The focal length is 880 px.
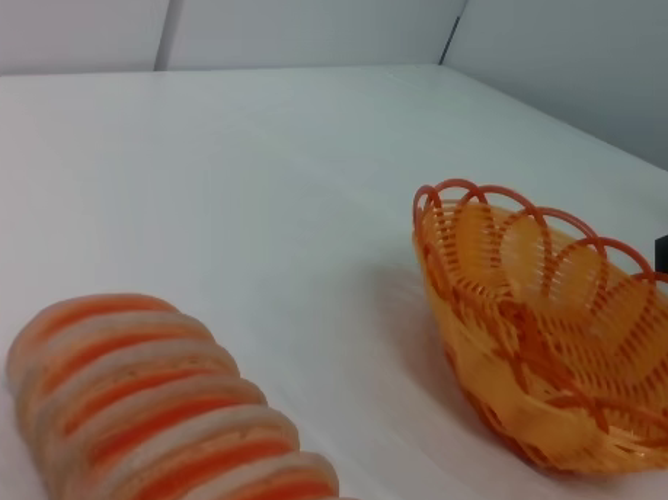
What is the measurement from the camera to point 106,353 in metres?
0.23

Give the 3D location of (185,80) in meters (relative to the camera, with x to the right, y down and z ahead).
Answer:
(-0.096, -0.111, 0.582)

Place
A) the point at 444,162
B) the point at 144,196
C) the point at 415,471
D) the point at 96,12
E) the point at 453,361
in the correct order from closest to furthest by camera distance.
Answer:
the point at 415,471
the point at 453,361
the point at 144,196
the point at 96,12
the point at 444,162

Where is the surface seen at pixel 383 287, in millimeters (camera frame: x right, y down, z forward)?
(23, 17, 412)

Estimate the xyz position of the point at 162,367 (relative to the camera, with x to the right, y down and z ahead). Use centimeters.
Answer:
(-4.5, 3.1, 23.4)

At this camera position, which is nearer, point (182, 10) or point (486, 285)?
point (486, 285)

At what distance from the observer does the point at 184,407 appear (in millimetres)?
223

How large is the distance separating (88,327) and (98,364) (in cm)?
1.7

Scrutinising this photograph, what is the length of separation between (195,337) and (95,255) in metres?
0.12

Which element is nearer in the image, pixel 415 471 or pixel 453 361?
pixel 415 471

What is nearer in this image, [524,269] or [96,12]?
[524,269]

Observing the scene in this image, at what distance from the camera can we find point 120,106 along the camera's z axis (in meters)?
0.50

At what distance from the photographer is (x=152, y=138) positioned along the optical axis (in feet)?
1.56

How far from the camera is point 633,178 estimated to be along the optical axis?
29.80 inches

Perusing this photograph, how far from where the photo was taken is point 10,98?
1.514 feet

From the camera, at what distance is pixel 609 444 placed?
0.29m

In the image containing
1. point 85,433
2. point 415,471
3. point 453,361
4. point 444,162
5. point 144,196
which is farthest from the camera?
point 444,162

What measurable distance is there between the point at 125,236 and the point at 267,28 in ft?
1.03

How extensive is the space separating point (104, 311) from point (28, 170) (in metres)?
0.17

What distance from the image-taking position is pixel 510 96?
900 mm

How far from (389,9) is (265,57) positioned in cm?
16.1

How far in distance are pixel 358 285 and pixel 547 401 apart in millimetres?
133

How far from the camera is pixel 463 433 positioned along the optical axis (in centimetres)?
32.7
